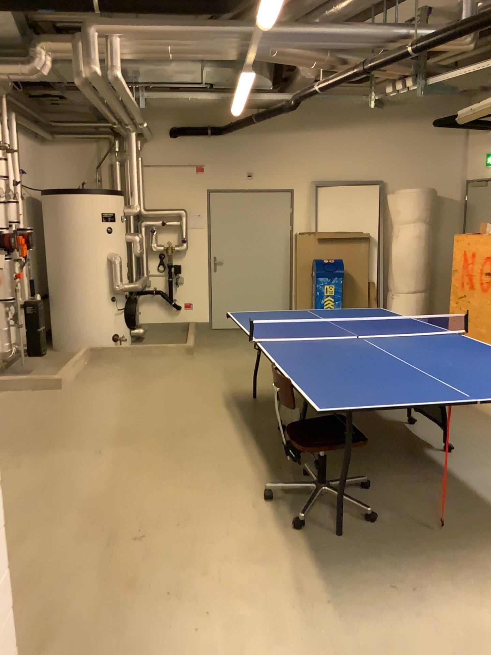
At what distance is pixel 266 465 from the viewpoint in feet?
11.5

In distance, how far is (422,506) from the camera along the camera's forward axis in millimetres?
2996

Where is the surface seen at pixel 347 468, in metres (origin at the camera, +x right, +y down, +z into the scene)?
(0.66, 0.94, 3.49)

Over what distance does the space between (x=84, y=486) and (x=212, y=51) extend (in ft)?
11.8

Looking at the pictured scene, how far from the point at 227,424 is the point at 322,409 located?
183cm

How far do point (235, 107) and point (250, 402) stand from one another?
8.67 feet

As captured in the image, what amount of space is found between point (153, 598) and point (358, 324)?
2.26 meters

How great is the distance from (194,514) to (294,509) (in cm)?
54

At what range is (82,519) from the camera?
287 centimetres

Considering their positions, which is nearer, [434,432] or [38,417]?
[434,432]

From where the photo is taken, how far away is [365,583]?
2371 mm

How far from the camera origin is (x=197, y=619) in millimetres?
2164

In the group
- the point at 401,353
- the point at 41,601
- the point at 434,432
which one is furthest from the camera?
the point at 434,432

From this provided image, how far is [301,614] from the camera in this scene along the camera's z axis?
2189 millimetres

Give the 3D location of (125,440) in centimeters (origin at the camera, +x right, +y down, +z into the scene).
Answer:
(-85, 86, 391)

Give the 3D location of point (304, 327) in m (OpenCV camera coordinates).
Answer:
(0.41, 0.05, 3.76)

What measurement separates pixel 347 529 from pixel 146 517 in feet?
3.48

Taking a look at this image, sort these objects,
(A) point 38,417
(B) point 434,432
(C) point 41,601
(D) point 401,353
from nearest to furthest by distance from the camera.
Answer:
(C) point 41,601 < (D) point 401,353 < (B) point 434,432 < (A) point 38,417

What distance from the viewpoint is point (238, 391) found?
4.95m

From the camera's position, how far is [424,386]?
106 inches

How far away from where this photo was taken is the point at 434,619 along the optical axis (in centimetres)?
216

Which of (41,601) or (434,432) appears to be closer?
(41,601)
